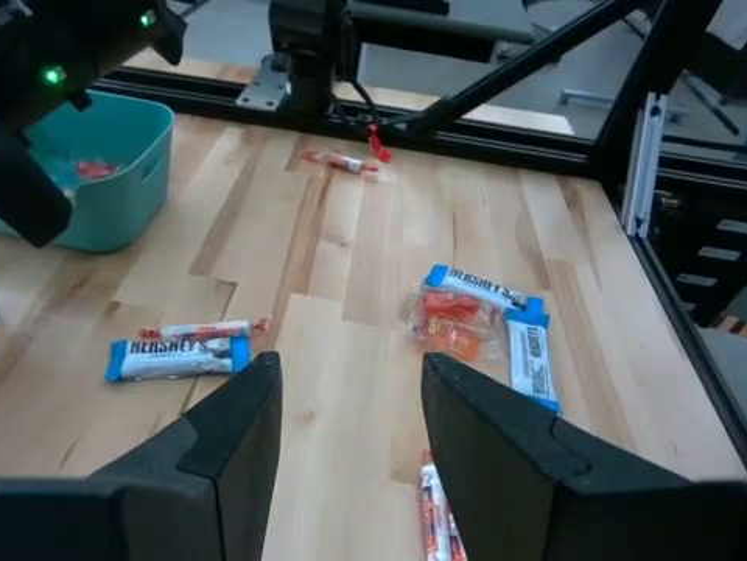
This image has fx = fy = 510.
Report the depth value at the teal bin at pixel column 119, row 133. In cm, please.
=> 47.7 cm, roughly.
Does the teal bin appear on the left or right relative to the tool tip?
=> Left!
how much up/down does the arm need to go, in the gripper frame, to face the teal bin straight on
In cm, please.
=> Around 2.8 cm up, I think.
